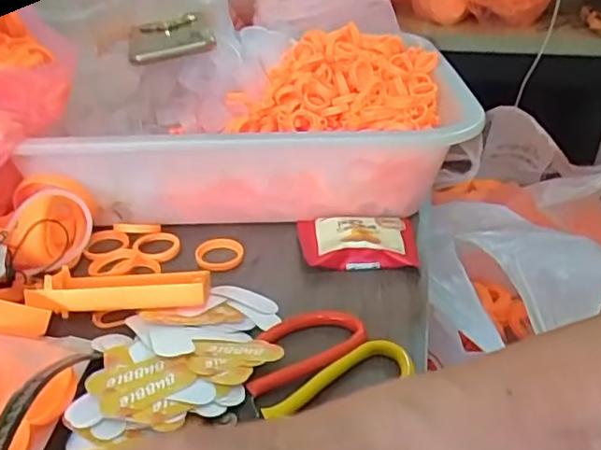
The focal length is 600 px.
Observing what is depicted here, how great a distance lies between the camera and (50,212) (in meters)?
0.402

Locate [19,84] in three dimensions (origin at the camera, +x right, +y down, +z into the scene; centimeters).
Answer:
(-19.3, -9.7, 41.0)

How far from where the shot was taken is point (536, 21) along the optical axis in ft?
3.291

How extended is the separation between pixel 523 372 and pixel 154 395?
0.580 feet

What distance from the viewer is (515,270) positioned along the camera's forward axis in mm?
550

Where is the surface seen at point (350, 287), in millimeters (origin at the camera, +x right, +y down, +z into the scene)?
(34, 43, 417)

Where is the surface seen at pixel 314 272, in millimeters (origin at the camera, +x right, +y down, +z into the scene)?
(10, 33, 427)

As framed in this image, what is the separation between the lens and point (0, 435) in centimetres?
23.5

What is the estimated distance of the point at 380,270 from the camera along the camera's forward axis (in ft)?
1.395

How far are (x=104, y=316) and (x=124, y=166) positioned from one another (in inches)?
4.29

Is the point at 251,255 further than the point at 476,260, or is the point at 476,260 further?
the point at 476,260

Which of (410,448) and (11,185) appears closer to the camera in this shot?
(410,448)

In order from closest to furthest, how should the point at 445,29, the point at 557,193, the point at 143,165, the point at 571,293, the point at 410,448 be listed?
the point at 410,448
the point at 143,165
the point at 571,293
the point at 557,193
the point at 445,29

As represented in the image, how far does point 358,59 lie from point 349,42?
3.2 cm

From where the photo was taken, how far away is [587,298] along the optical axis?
21.03 inches

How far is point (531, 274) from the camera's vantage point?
1.784 feet

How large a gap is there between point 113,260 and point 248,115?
0.620ft

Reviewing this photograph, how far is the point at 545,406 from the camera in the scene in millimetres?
252

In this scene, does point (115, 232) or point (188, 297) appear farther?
point (115, 232)

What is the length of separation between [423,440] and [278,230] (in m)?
0.267

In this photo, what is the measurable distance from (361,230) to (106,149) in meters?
0.189

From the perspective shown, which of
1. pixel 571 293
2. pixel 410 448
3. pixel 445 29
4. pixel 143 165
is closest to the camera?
pixel 410 448

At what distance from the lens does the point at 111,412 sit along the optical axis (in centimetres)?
29.5
